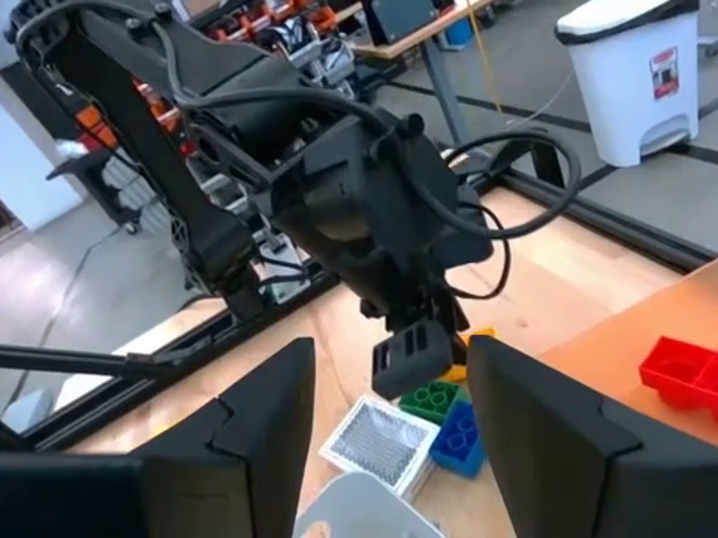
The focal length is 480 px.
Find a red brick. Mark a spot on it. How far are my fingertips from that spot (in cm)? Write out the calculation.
Where the fingertips would meet: at (390, 354), depth: about 10.9 cm
Red brick: at (708, 374), depth: about 28.9 cm
Ahead = object depth - fingertip depth = 28.9 - 10.9 = 18.0 cm
Right of the fingertips: about 21.1 cm
Down from the fingertips: about 4.4 cm
Distance = sqrt(ahead^2 + right^2 + down^2) = sqrt(18.0^2 + 21.1^2 + 4.4^2) = 28.1 cm
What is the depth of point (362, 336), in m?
0.530
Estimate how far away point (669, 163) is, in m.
1.854
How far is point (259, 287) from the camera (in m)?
0.631
